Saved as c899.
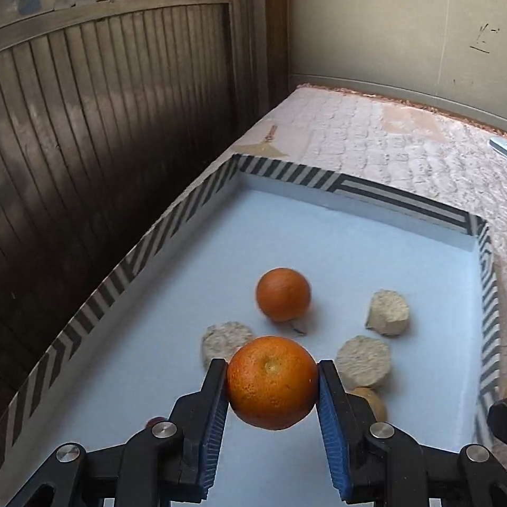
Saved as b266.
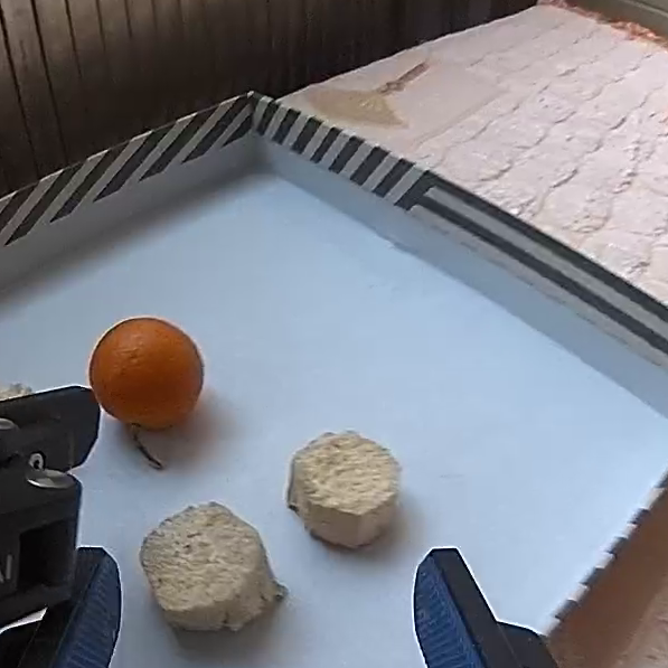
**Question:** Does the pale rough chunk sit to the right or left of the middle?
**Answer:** left

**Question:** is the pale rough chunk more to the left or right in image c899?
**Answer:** right

